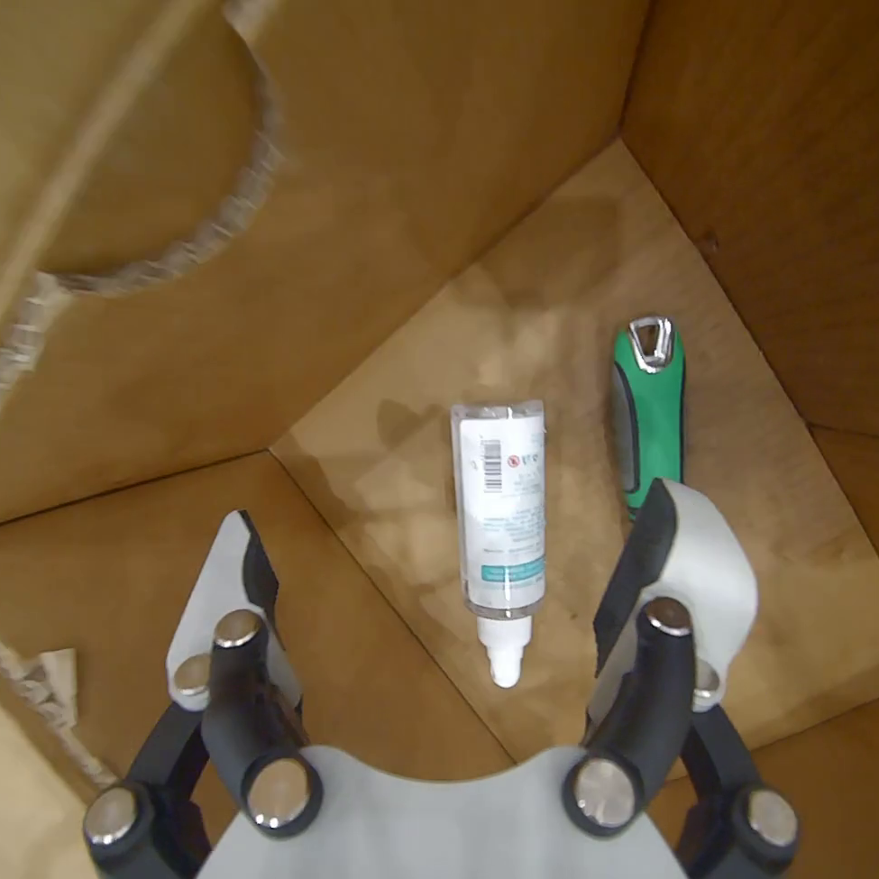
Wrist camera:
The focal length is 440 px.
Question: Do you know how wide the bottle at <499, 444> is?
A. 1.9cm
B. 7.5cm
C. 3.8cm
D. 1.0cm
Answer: C.

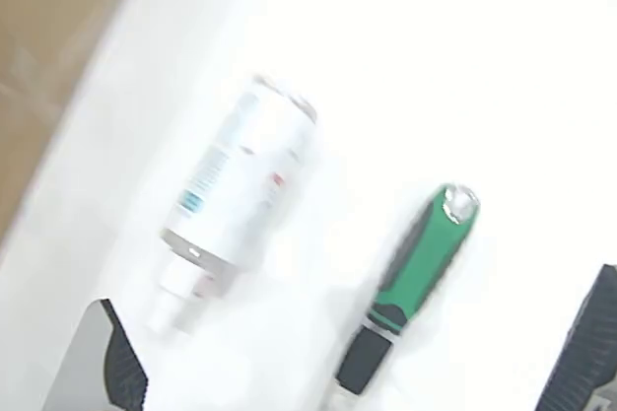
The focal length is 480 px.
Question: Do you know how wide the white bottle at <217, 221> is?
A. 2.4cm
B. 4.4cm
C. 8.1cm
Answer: B.

